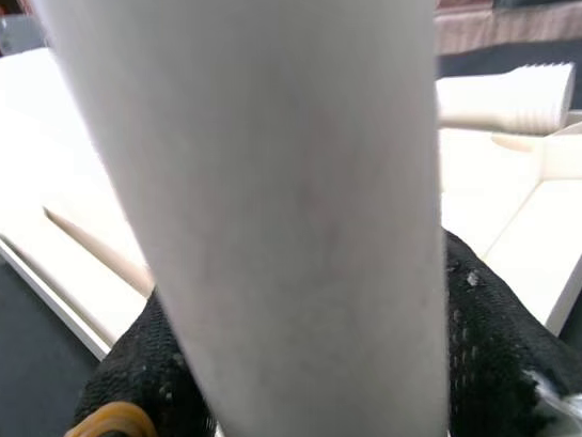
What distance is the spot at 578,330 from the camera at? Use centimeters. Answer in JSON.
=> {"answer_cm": 20.2}
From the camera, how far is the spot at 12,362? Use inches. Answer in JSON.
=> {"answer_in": 10.3}
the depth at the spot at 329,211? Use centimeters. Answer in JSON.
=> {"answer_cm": 5.0}
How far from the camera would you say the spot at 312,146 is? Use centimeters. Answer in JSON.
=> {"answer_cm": 4.8}
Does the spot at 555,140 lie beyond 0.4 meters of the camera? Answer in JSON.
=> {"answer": false}
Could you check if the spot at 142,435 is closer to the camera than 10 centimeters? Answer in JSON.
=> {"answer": true}
